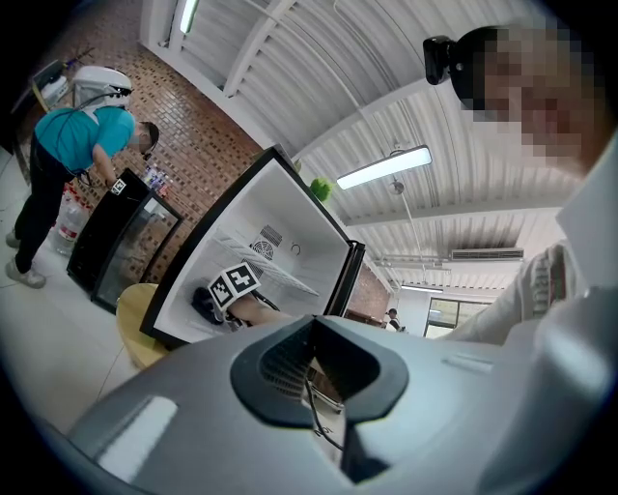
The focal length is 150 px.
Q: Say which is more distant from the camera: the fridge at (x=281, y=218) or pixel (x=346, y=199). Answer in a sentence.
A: Pixel (x=346, y=199) sits farther back.
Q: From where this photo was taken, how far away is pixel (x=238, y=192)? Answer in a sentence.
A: The camera is 26 centimetres from pixel (x=238, y=192).
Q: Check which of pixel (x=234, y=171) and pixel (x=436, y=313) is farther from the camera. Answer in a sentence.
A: That's pixel (x=436, y=313).
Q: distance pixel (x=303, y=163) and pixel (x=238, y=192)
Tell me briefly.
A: Around 244 centimetres, point to point.
